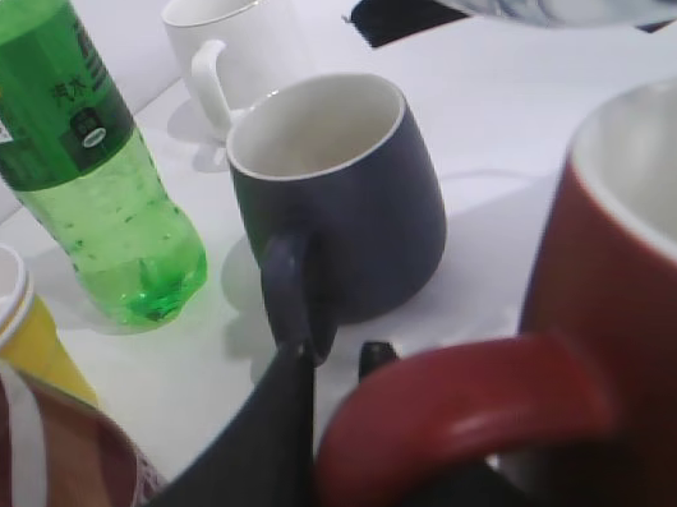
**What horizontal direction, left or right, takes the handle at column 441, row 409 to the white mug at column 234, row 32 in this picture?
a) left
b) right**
a) left

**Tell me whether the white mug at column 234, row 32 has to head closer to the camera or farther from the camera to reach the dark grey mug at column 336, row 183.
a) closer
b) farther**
a) closer

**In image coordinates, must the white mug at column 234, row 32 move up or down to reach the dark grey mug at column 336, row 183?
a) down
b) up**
a) down

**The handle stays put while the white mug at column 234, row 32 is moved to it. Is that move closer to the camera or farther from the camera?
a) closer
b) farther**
a) closer

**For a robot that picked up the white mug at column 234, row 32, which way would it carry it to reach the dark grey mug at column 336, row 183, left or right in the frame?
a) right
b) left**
a) right

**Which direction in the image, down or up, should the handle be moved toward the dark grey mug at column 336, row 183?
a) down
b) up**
b) up

